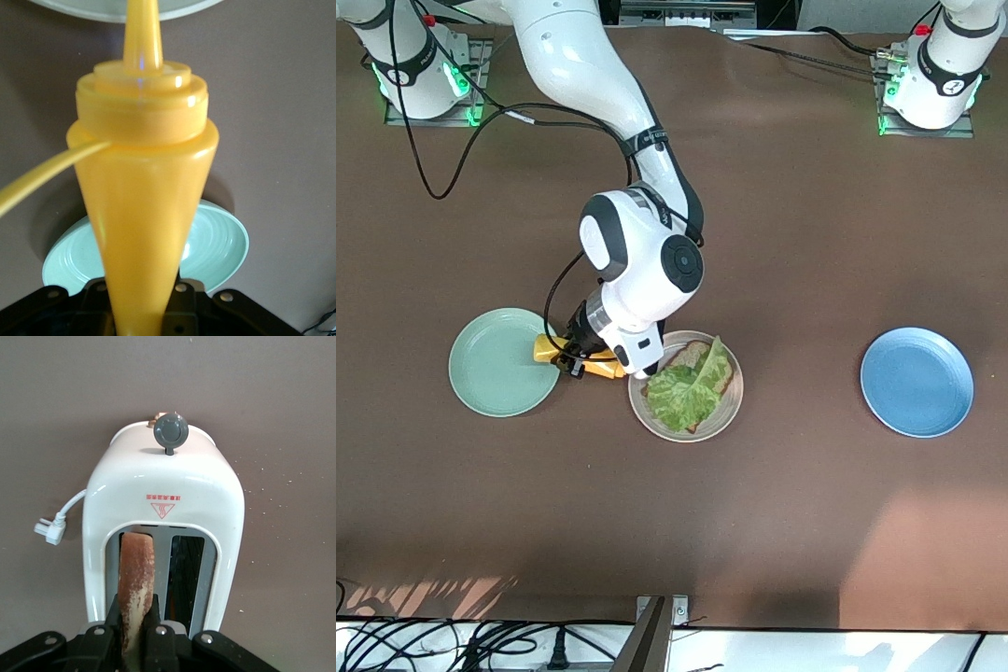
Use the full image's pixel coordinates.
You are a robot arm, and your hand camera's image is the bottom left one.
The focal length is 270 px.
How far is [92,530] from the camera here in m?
0.200

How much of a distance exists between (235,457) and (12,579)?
0.387 metres

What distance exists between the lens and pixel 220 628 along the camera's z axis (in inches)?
18.77

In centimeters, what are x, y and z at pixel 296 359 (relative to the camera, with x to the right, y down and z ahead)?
(14.2, -16.0, 30.8)

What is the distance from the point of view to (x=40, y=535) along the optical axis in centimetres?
38.6

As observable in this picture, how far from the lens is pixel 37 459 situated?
1.115 feet

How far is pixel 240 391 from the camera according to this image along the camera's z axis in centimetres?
31.9

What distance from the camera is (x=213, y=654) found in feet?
0.326

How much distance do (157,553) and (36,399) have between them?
23.8 centimetres

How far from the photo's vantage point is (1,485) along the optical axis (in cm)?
35.2

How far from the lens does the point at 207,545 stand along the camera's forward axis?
0.702 feet

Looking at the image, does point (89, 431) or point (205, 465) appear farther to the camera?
point (89, 431)

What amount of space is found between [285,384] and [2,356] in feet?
1.058

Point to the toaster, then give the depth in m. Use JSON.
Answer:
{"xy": [165, 493], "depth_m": 0.191}

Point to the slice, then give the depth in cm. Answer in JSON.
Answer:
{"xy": [136, 571], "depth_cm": 14.6}

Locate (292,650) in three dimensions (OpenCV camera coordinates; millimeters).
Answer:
(228, 270, 505)

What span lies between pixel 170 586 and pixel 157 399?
0.211 meters

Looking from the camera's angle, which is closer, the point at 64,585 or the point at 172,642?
the point at 172,642

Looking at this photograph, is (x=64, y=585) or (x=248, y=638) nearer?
(x=64, y=585)
